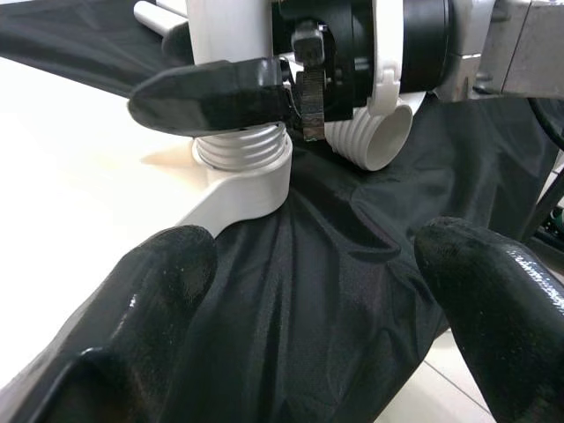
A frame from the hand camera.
Operator: Please estimate how far the spot at 522,272 lies from the spot at 416,357.
Options: 27.8 cm | 14.0 cm | 7.1 cm
Robot: 14.0 cm
Operator: closer one? the spot at 382,142 / the spot at 385,86
Options: the spot at 382,142 | the spot at 385,86
Robot: the spot at 385,86
Operator: What's the depth to the spot at 522,272?
Options: 11.7 cm | 6.6 cm
Robot: 6.6 cm
Operator: Give the depth of the spot at 300,260 relative to the camera.
Options: 20.6 cm | 44.6 cm | 9.5 cm | 4.4 cm
Robot: 20.6 cm
Operator: Are the camera and the spot at 416,357 separated by more than 34 cm?
Options: No | Yes
Robot: No
Operator: Measure the spot at 343,85 to the spot at 382,142, straight line.
Options: 12.3 cm | 6.9 cm
Robot: 12.3 cm
Operator: Say the depth of the spot at 343,85.
Options: 13.1 cm | 24.3 cm
Robot: 13.1 cm
Operator: The spot at 418,33 is how far from the camera?
Options: 18.0 cm | 26.0 cm | 8.7 cm | 12.5 cm
Robot: 12.5 cm
